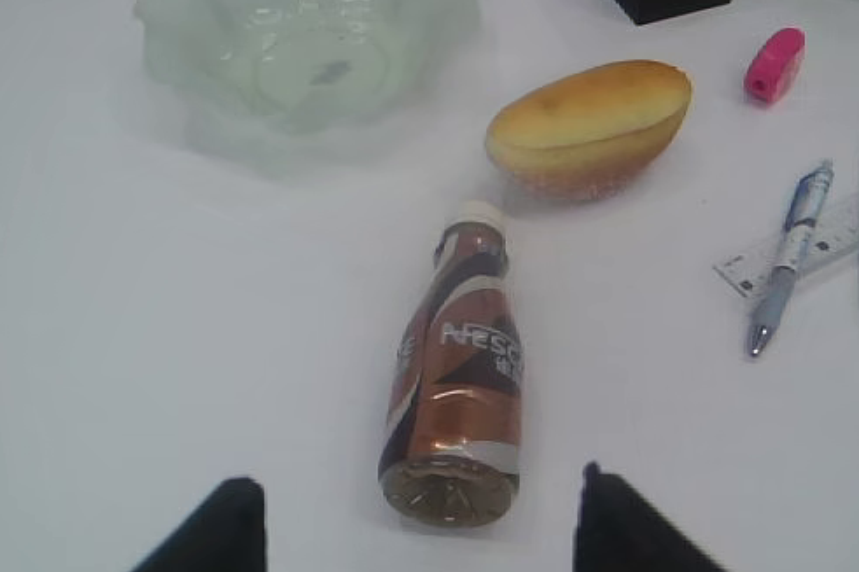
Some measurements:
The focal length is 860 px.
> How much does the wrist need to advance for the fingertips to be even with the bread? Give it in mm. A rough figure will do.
347 mm
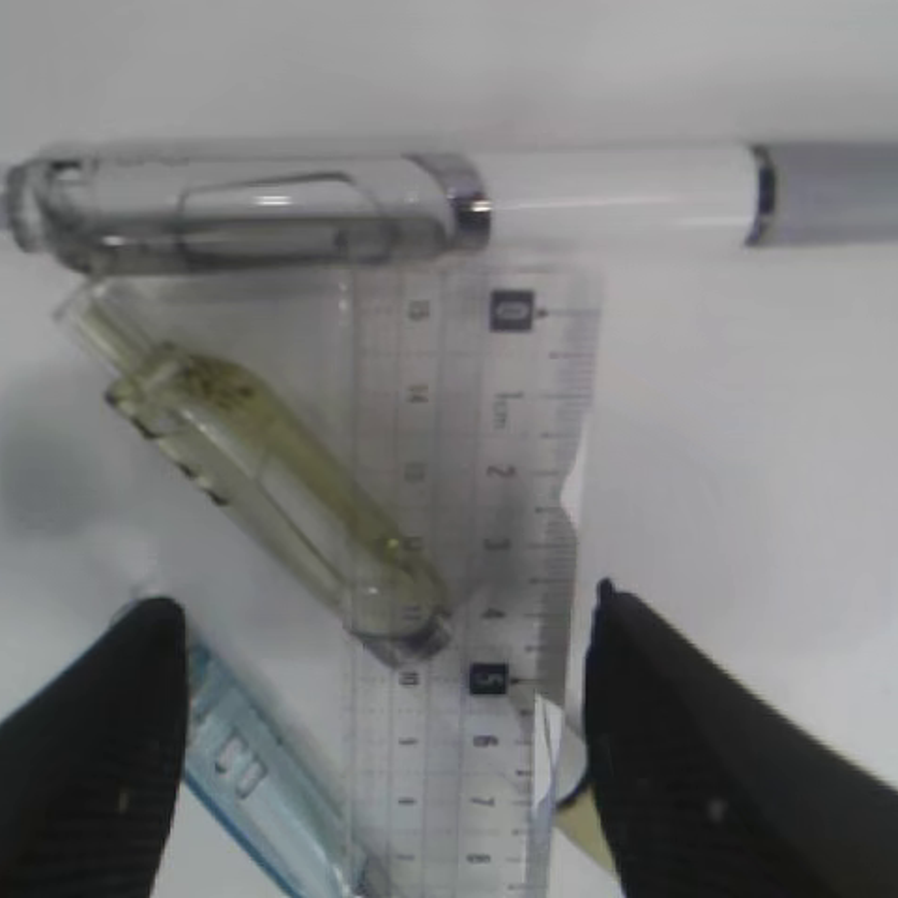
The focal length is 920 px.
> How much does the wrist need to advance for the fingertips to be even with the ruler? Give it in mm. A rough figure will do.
10 mm
